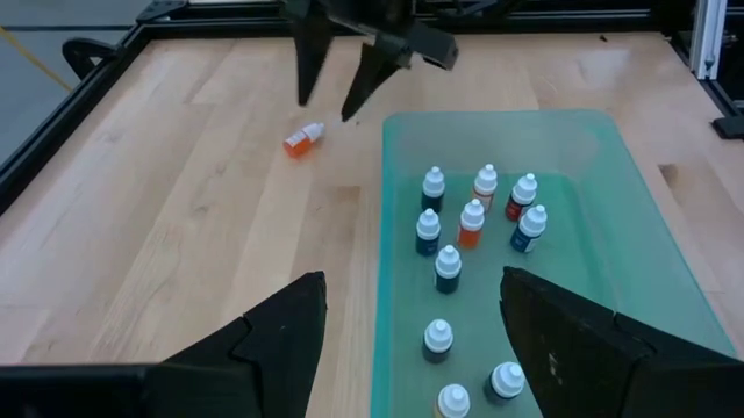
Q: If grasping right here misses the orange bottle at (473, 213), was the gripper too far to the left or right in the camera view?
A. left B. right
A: A. left
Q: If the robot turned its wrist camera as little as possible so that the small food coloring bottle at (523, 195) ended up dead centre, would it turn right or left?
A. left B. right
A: B. right
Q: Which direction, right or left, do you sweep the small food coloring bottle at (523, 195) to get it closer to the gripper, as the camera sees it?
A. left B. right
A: A. left
